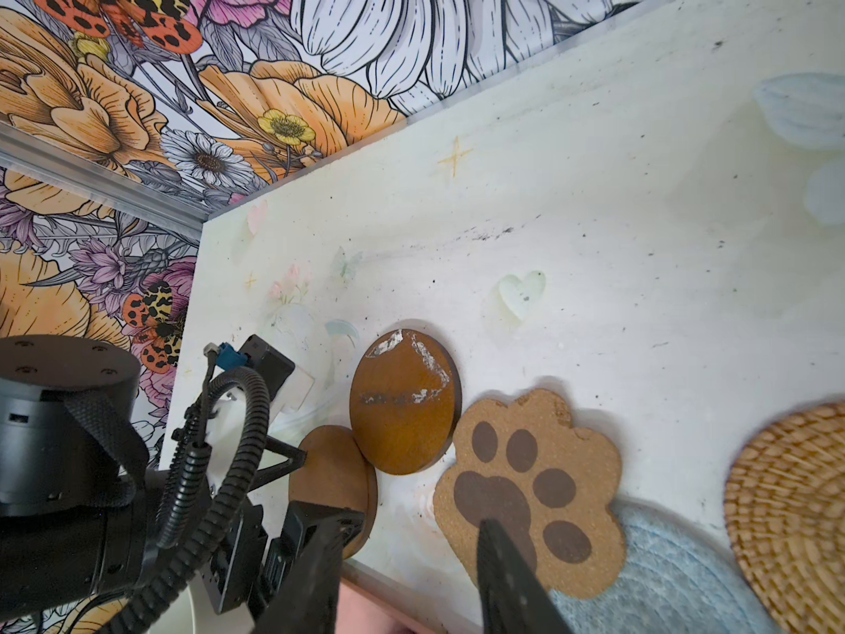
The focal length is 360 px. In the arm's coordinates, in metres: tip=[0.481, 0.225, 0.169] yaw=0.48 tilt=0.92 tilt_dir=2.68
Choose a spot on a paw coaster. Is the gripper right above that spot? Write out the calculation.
Paw coaster: at (536, 472)
Where the gripper would land: (563, 476)
Error right in the picture ~ -0.016 m
Error up in the picture ~ 0.002 m
Picture right, in the arm's axes = (cos(yaw), sin(yaw)) = (cos(0.48), sin(0.48)) = (0.887, 0.462)
Picture up, in the arm's axes = (-sin(yaw), cos(yaw)) = (-0.462, 0.887)
Move = error right * picture right + error up * picture up = -0.016 * (0.887, 0.462) + 0.002 * (-0.462, 0.887) = (-0.015, -0.006) m
Goal = tip + move = (0.481, 0.225) + (-0.015, -0.006) = (0.466, 0.219) m
Length of the move = sqrt((-0.015)**2 + (-0.006)**2) = 0.016 m
Lined up (within 0.02 m)? 0.016 < 0.02, so yes
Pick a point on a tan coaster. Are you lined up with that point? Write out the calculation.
Tan coaster: at (405, 384)
Where the gripper would land: (563, 476)
Error right in the picture ~ -0.114 m
Error up in the picture ~ 0.055 m
Picture right, in the arm's axes = (cos(yaw), sin(yaw)) = (cos(0.48), sin(0.48)) = (0.887, 0.462)
Picture up, in the arm's axes = (-sin(yaw), cos(yaw)) = (-0.462, 0.887)
Move = error right * picture right + error up * picture up = -0.114 * (0.887, 0.462) + 0.055 * (-0.462, 0.887) = (-0.127, -0.004) m
Goal = tip + move = (0.481, 0.225) + (-0.127, -0.004) = (0.354, 0.221) m
Length of the move = sqrt((-0.127)**2 + (-0.004)**2) = 0.127 m
Lined up (within 0.02 m)? 0.127 >= 0.02, so no
